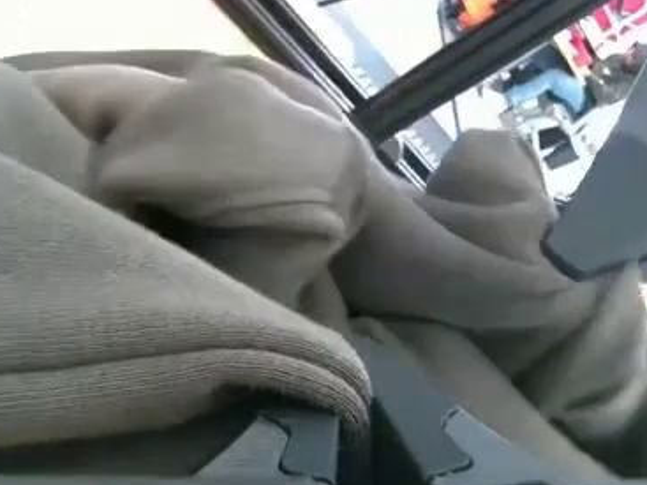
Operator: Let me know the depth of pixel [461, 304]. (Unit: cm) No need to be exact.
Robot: 15 centimetres
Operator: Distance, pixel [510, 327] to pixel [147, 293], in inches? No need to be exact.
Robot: 4 inches
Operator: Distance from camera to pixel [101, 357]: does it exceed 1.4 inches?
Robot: yes
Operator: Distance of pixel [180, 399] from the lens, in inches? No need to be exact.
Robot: 3 inches
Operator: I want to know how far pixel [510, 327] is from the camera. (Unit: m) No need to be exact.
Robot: 0.15 metres
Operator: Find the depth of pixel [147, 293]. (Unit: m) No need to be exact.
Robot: 0.08 metres
